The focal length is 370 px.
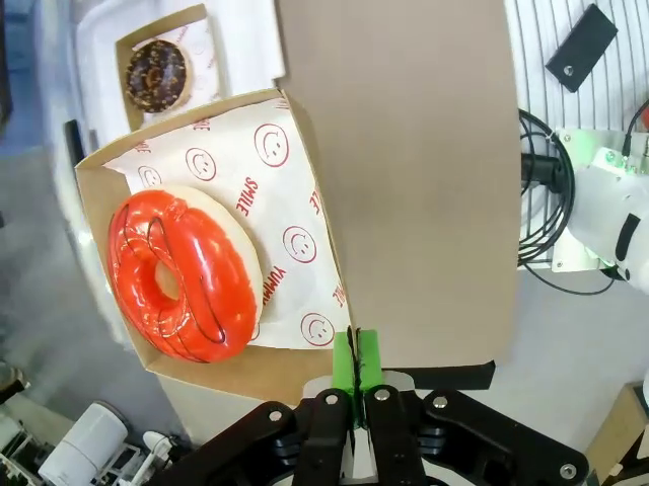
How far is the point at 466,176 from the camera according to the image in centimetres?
39.1

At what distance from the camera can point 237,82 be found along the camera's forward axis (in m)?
0.389

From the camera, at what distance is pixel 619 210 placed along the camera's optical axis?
0.354 metres

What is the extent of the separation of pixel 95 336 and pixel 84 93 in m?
2.251

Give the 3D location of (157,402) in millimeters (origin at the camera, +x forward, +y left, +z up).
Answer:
(2233, 1159, -1081)

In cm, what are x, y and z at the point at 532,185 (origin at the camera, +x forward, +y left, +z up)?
(47.6, -30.8, 9.1)

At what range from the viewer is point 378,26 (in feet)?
1.124

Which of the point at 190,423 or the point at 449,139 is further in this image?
the point at 190,423

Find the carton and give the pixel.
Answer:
(218, 370)

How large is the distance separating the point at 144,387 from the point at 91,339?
50.4 cm

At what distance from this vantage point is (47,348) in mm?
2456

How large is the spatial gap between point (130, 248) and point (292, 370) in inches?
4.00

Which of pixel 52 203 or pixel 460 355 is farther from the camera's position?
pixel 52 203

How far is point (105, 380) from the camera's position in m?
2.326

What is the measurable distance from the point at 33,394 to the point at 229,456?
4.702m

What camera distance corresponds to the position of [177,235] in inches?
5.55

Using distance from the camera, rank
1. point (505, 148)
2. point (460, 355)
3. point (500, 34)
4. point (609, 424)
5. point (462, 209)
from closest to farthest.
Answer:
point (500, 34) < point (505, 148) < point (462, 209) < point (460, 355) < point (609, 424)

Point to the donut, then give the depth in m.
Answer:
(184,274), 0.146 m

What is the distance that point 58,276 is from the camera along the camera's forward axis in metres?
2.002
